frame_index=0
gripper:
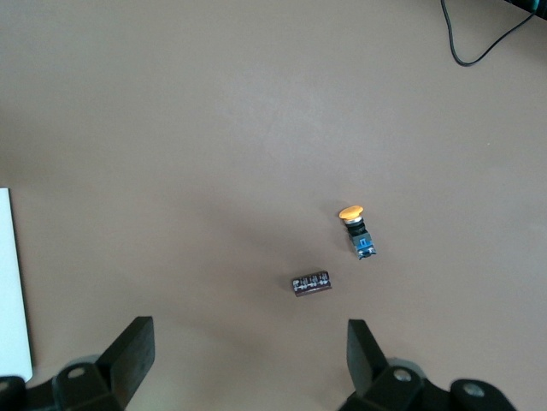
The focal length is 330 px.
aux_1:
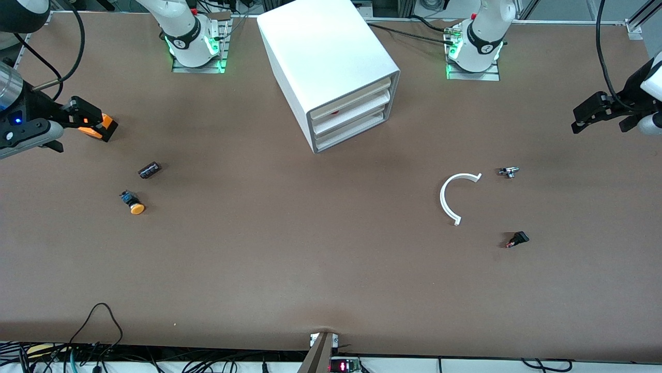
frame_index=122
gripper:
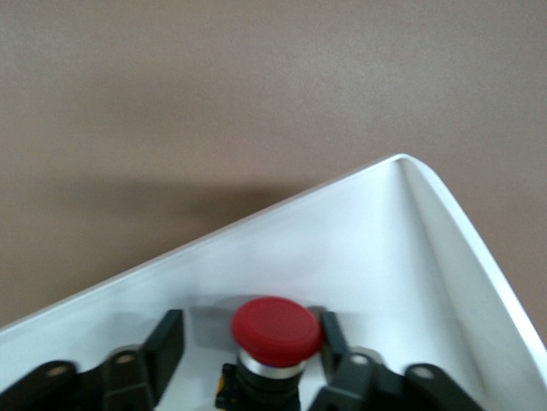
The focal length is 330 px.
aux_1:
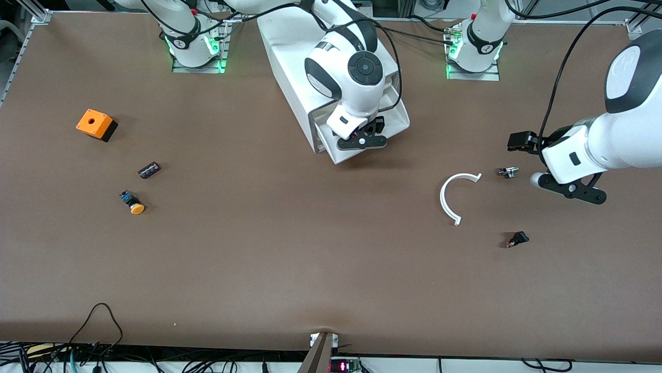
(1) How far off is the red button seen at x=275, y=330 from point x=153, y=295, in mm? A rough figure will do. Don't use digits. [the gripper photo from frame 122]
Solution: Fifty-nine millimetres
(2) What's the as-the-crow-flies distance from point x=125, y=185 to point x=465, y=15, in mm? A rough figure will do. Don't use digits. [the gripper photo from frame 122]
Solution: Three hundred eighteen millimetres
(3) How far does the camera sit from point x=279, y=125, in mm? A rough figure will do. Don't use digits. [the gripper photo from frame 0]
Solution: Five hundred thirty-seven millimetres
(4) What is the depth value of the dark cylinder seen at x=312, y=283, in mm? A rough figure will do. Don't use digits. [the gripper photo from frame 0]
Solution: Five hundred forty-two millimetres
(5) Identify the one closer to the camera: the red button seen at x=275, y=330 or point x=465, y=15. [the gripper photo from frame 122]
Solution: The red button seen at x=275, y=330
